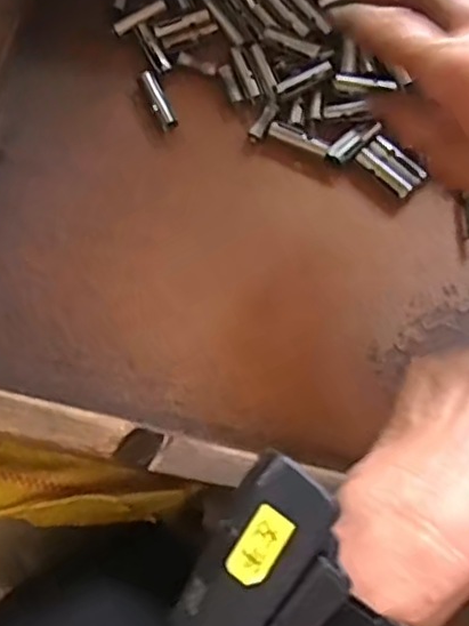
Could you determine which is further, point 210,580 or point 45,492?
point 45,492

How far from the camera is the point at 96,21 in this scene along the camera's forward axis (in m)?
0.411

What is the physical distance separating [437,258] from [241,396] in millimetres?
140

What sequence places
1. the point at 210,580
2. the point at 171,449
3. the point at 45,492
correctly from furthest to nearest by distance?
the point at 45,492, the point at 171,449, the point at 210,580

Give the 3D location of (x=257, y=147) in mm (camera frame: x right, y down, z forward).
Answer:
(14, -99, 412)

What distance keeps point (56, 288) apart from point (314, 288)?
0.146 meters

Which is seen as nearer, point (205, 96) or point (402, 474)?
point (402, 474)

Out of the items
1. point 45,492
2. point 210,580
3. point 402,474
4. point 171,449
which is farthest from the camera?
point 45,492

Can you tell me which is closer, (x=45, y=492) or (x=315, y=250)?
(x=45, y=492)

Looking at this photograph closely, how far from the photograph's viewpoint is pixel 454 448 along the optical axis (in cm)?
29.4

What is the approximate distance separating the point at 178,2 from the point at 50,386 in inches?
9.71

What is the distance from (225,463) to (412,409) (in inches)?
3.37

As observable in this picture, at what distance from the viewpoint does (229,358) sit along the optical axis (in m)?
0.391

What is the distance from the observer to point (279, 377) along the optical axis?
0.391 m

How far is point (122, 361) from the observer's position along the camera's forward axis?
380 millimetres

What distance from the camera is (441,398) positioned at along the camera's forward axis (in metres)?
0.313

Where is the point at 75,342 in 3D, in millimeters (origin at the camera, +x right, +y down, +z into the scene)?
(-86, 15, 377)

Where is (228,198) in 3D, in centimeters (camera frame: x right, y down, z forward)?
(-0.4, -6.8, 40.9)

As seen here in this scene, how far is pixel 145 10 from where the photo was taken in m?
0.413

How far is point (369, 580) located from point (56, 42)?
0.335 metres

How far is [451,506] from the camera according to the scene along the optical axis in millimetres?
278

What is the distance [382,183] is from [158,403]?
18.2 centimetres

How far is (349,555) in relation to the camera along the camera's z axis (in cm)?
27.4
